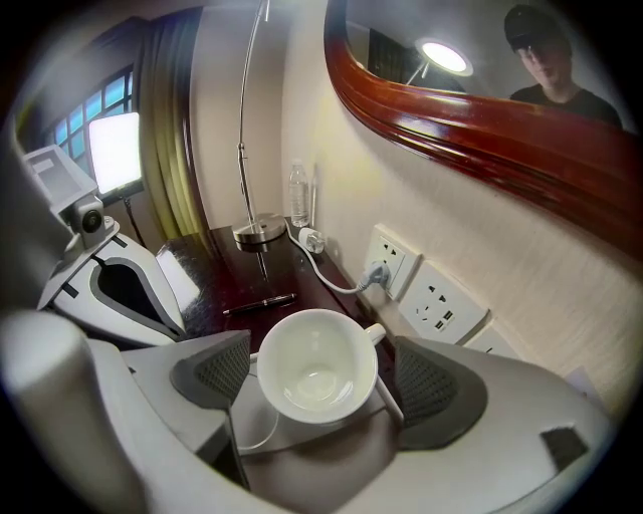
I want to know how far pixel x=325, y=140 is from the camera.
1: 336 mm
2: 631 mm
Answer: 1: 336 mm
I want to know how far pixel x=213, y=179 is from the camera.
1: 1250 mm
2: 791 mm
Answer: 2: 791 mm
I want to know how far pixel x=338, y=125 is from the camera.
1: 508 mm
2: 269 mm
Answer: 2: 269 mm
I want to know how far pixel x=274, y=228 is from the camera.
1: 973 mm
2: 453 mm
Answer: 2: 453 mm
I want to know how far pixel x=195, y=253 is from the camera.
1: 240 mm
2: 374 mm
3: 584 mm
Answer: 2: 374 mm
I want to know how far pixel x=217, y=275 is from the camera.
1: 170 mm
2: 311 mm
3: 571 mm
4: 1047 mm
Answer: 2: 311 mm
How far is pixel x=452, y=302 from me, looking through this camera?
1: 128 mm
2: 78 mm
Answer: 1: 128 mm
